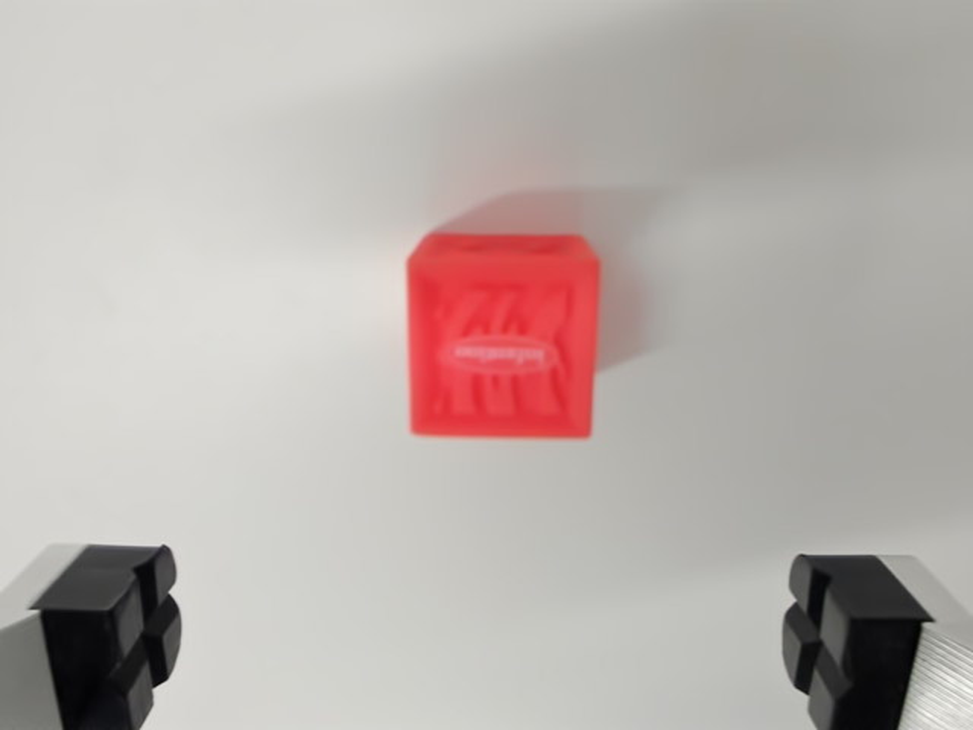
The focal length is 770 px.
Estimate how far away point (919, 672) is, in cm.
9.5
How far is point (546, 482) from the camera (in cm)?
28.9
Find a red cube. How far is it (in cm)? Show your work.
Position in the image: (502, 304)
Edge pixels: (411, 334), (596, 334)
Span in pixels = 596 - 411 = 185 px
Actual span ≈ 5.3 cm
Depth = focal length × actual span / span in pixels = 770 × 5.3 / 185 = 22.1 cm
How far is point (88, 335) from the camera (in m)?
0.275
